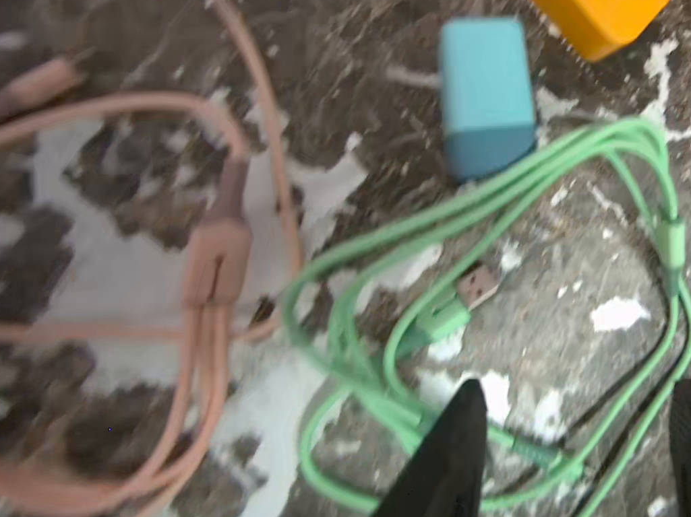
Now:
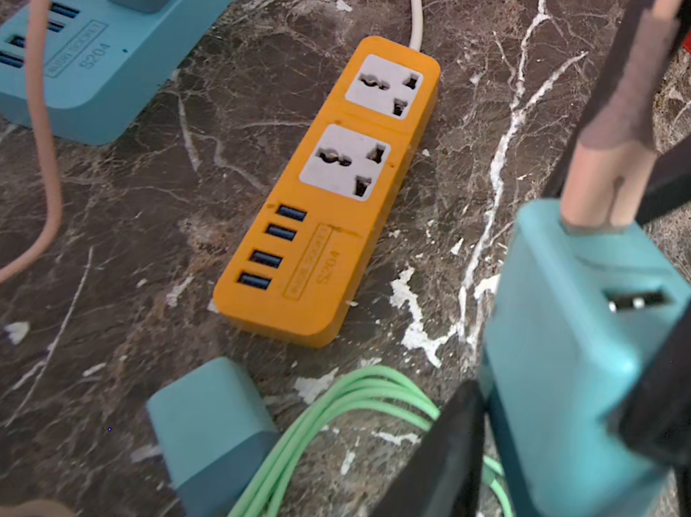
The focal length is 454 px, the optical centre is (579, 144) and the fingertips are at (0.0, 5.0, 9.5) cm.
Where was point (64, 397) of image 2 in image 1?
out of view
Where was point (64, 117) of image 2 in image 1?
out of view
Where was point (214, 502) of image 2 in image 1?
[478, 167]
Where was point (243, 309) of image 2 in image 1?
out of view
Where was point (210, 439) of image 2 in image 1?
[493, 100]
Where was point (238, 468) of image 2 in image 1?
[505, 147]
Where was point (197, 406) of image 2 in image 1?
[490, 58]
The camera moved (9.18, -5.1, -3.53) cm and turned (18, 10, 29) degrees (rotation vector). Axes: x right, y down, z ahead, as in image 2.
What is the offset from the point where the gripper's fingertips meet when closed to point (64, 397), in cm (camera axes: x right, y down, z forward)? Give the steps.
In image 1: out of view, so can't triangulate
Estimated depth ≈ 18.3 cm
Right of the camera ≈ -20.9 cm
Down from the camera ≈ 9.6 cm
From the fingertips = (right, down, depth) − fingertips = (-20.9, 9.6, 18.3) − (0.0, 5.0, 9.5) = (-20.9, 4.6, 8.8) cm
Between the fingers? no
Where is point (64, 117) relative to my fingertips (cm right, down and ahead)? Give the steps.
In image 1: out of view, so can't triangulate
Estimated depth ≈ 20.6 cm
Right of the camera = (x − centre x) × depth ÷ focal length = (64 − 579) × 20.6 ÷ 454 = -23.4 cm
Down from the camera = (y − centre y) × depth ÷ focal length = (117 − 144) × 20.6 ÷ 454 = -1.2 cm
From the fingertips = (right, down, depth) − fingertips = (-23.4, -1.2, 20.6) − (0.0, 5.0, 9.5) = (-23.4, -6.2, 11.1) cm
Between the fingers? no
